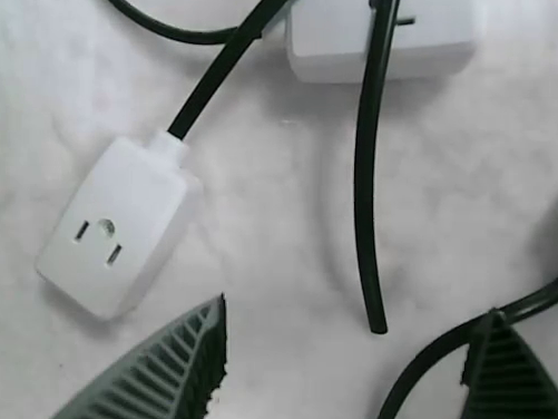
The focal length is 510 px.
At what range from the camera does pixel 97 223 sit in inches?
4.93

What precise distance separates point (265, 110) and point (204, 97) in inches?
0.73

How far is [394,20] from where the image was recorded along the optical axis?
0.113 m

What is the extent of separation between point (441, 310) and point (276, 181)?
5.5 cm

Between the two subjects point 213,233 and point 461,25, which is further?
point 213,233

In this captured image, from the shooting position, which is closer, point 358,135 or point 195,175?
point 358,135

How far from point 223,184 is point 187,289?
3.1cm

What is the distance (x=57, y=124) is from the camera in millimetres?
142

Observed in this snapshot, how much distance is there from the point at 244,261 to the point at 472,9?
3.20 inches

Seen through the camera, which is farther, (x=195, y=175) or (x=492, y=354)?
(x=195, y=175)

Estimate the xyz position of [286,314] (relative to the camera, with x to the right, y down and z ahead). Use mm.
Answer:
(2, 29, 140)

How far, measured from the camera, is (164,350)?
100mm

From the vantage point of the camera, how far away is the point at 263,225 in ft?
0.454

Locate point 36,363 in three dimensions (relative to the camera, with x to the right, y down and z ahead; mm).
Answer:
(-73, 46, 148)

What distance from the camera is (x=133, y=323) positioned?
0.472 ft

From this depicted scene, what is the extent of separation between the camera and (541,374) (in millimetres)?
94

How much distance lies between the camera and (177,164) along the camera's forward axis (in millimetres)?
127

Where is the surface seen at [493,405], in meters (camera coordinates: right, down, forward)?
(0.038, 0.034, 0.092)

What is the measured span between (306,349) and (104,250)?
0.061m

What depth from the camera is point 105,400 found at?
0.087 m

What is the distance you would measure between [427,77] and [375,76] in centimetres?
1.8
